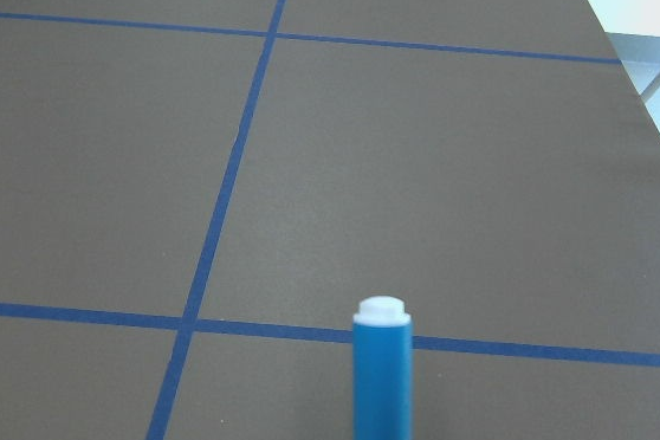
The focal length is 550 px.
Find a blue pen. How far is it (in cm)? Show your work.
Position in the image: (382, 332)
Edge pixels: (354, 424), (411, 424)
Span in the image = 411 - 354 = 57 px
True span ~ 1.5 cm
Depth = focal length * true span / span in the image = 550 * 1.5 / 57 = 14.5 cm
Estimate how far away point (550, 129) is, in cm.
53.7
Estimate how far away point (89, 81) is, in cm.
54.8
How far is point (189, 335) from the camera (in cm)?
36.3
